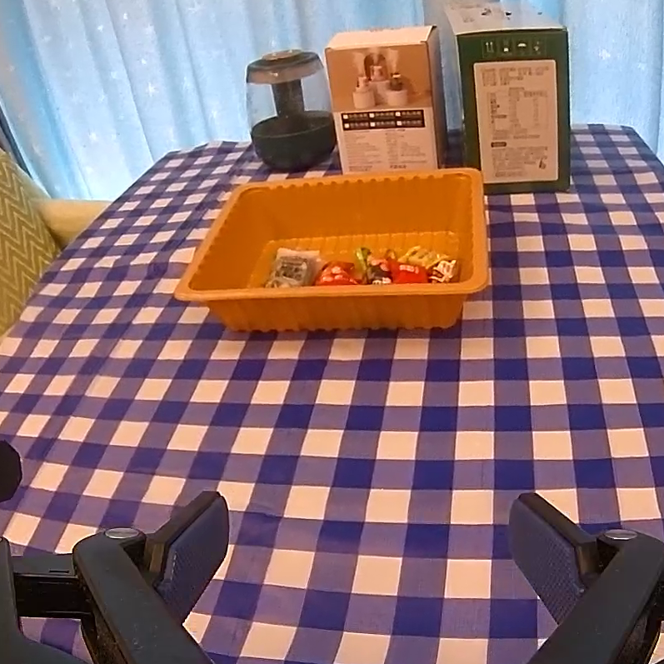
> Does the orange tray measure less than 430 millimeters from side to side?
Options: No | Yes
Yes
> distance camera the orange tray
Options: 657 millimeters | 1004 millimeters
657 millimeters
